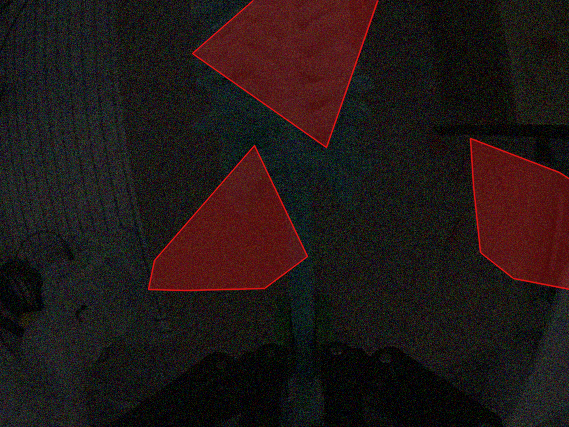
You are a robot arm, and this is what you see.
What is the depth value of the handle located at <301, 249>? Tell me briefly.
117 millimeters, roughly.
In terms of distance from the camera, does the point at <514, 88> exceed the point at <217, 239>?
no
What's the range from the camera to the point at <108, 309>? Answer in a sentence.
It's 454 millimeters away.
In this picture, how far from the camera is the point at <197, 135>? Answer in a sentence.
I'd say 365 millimeters.
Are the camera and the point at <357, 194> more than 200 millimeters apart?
yes
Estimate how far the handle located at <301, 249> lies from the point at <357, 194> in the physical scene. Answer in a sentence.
My estimate is 295 millimeters.
